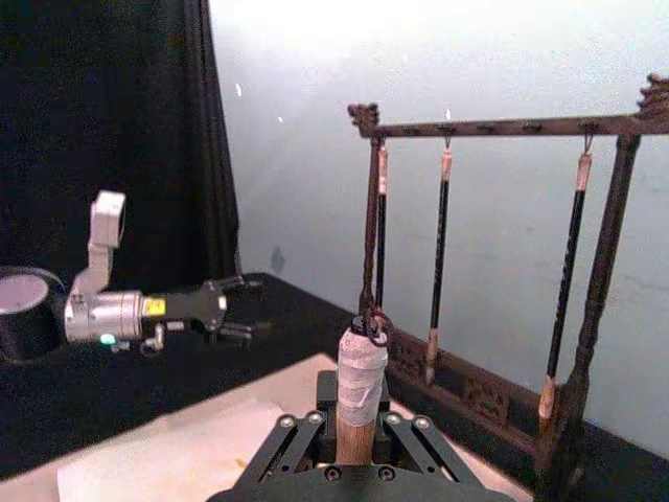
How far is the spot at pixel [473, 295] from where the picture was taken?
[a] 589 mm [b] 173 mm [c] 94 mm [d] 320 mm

[a] 589 mm

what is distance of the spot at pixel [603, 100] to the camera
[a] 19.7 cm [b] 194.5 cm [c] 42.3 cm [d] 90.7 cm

[c] 42.3 cm

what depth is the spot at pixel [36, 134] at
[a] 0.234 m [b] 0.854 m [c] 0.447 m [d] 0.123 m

[b] 0.854 m

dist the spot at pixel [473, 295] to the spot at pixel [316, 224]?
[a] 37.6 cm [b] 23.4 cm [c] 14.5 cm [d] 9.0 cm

[a] 37.6 cm

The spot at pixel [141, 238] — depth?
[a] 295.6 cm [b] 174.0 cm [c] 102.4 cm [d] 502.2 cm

[c] 102.4 cm

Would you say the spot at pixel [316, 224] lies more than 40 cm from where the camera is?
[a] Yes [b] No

[a] Yes

